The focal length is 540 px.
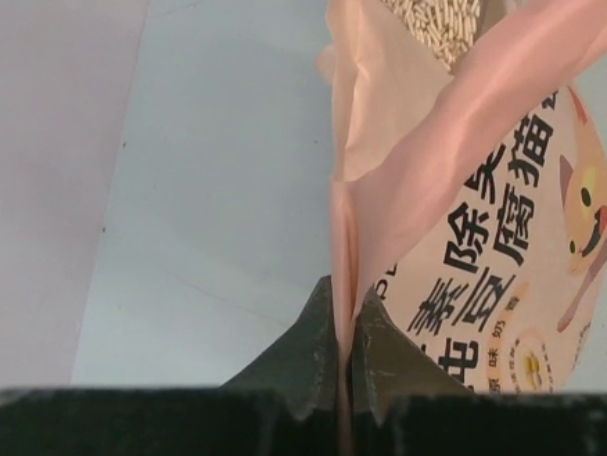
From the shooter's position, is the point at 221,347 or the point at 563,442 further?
the point at 221,347

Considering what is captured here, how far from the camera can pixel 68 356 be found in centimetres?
60.4

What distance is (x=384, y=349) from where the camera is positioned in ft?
0.30

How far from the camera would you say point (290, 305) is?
18.18 inches

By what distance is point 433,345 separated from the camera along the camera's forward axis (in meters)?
0.19

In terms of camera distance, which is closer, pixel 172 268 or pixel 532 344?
pixel 532 344

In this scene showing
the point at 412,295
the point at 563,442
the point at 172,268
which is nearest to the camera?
the point at 563,442

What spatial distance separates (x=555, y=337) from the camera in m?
0.25

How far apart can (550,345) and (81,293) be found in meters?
0.49

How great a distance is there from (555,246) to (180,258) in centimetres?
38.0

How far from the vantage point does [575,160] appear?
218 mm

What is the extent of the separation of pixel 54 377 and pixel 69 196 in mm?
199

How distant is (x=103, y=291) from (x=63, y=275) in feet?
0.14

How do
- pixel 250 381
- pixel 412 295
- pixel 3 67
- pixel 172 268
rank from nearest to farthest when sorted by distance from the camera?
pixel 250 381 → pixel 412 295 → pixel 3 67 → pixel 172 268

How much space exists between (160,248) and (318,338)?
0.47m

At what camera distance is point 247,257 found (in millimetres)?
486

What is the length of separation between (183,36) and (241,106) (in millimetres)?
103

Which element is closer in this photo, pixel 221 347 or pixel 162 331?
pixel 221 347

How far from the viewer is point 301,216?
45.5cm

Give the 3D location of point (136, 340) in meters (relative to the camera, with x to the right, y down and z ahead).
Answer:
(-0.166, 0.112, 0.563)

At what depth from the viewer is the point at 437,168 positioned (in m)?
0.09

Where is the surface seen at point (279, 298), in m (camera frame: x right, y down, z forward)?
(-0.020, 0.060, 0.468)

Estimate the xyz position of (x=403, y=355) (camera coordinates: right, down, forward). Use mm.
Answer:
(17, 21, 89)
